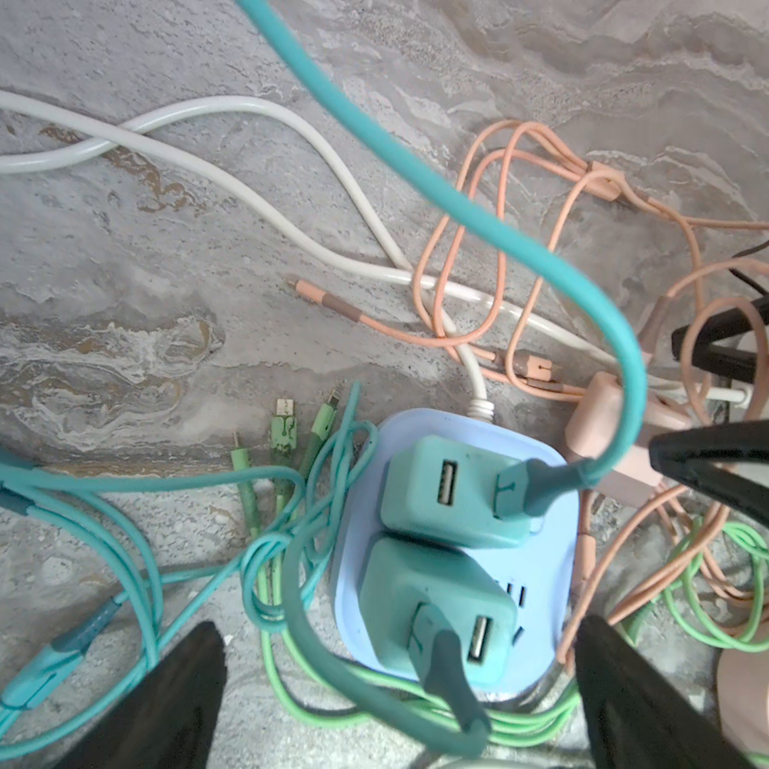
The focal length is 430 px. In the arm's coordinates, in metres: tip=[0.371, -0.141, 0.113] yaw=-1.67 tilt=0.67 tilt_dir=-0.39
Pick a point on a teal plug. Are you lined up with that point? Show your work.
Teal plug: at (417, 575)
Spot straight below the gripper: (366, 590)
Gap right in the picture ≈ 0.012 m
Gap up in the picture ≈ 0.007 m
Picture right, in the arm's axes = (cos(yaw), sin(yaw)) = (cos(-1.67), sin(-1.67)) = (-0.099, -0.995)
Picture up, in the arm's axes = (-sin(yaw), cos(yaw)) = (0.995, -0.099)
Move = gap right * picture right + gap up * picture up = 0.012 * (-0.099, -0.995) + 0.007 * (0.995, -0.099) = (0.006, -0.013) m
Goal = tip + move = (0.371, -0.141) + (0.006, -0.013) = (0.377, -0.154) m
Length of the move = sqrt(0.006^2 + (-0.013)^2) = 0.014 m
Lined up (within 0.02 m)? 0.014 < 0.02, so yes
